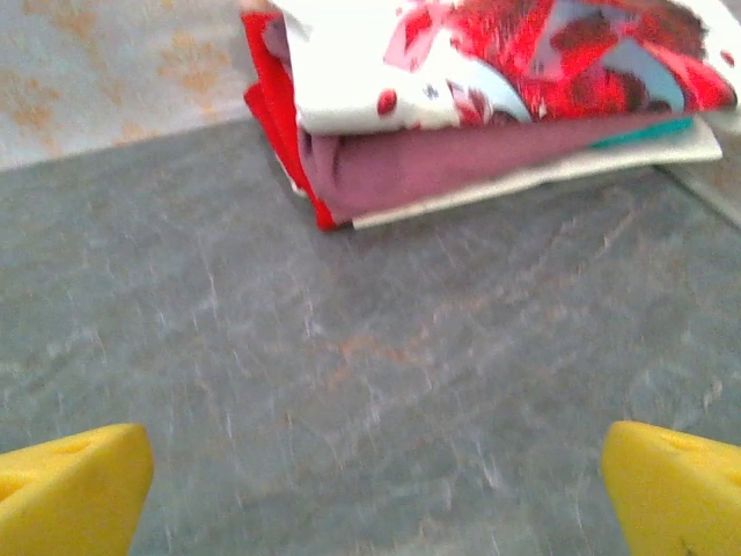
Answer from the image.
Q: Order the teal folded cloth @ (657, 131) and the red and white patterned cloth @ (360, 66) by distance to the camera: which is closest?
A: red and white patterned cloth
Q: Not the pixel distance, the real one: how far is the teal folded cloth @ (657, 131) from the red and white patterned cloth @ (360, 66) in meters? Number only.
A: 0.191
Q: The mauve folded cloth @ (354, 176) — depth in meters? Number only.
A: 0.235
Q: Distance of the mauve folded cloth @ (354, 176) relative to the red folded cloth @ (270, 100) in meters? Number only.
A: 0.102
